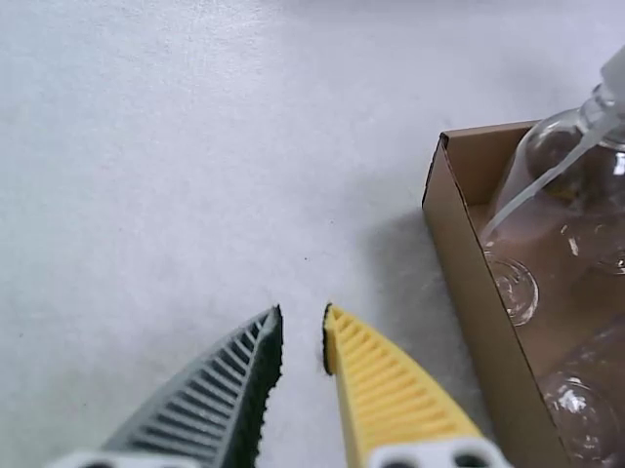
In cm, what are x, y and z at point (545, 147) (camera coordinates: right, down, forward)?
(7.2, -2.7, 13.7)

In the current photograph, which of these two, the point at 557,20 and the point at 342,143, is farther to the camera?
the point at 557,20

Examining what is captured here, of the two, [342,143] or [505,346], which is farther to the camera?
[342,143]

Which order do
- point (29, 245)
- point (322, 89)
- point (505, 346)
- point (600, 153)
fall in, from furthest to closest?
point (322, 89), point (29, 245), point (505, 346), point (600, 153)

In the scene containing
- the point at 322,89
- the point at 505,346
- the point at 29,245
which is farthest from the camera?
the point at 322,89

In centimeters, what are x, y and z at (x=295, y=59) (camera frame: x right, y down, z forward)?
(-1.1, -11.7, 29.6)

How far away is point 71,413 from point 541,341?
0.196 m

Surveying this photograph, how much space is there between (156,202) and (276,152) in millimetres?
71

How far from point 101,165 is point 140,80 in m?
0.073

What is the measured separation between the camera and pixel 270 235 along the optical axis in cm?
22.1

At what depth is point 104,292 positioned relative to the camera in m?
0.206

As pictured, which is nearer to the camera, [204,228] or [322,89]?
[204,228]

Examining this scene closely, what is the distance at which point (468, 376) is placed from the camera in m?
0.182

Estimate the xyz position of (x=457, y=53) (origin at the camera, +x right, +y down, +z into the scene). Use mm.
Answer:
(97, -122, 296)

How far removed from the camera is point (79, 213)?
9.09 inches

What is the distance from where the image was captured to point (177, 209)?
231mm

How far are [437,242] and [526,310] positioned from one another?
4.8 cm

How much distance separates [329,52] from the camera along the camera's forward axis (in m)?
0.299

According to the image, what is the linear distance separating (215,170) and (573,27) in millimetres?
269

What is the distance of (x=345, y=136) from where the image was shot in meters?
0.257

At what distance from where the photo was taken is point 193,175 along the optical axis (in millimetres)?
244

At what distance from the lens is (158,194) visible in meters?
0.236

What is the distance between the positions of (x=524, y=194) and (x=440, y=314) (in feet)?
0.239
